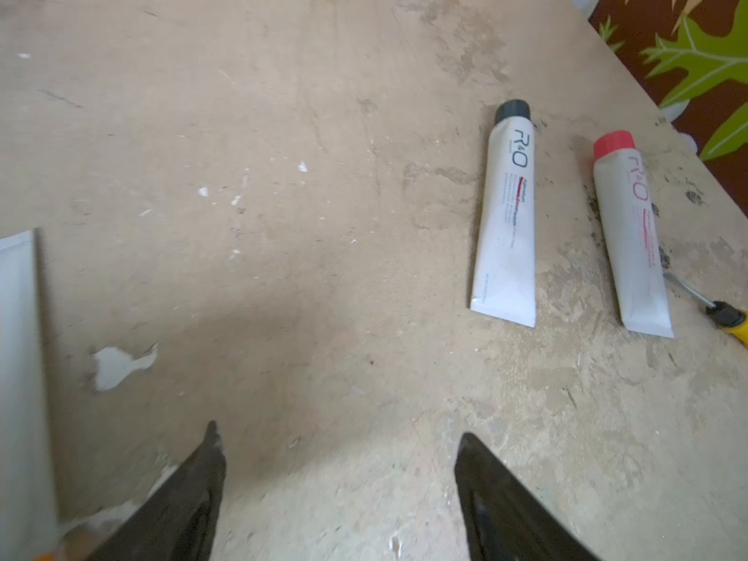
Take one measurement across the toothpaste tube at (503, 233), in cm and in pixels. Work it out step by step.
Real size ≈ 17.0 cm
Endpoints: (503, 104), (503, 319)
Apparent size = 319 - 104 = 215 px
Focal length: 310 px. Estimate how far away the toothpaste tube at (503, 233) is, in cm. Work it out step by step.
Depth = focal length × real size / apparent size = 310 × 17.0 / 215 = 24.5 cm
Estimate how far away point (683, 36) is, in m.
0.375
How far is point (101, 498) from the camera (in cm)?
14.7
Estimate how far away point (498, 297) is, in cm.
21.7
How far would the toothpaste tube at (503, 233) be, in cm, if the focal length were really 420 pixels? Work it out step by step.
Depth = focal length × real size / apparent size = 420 × 17.0 / 215 = 33.2 cm
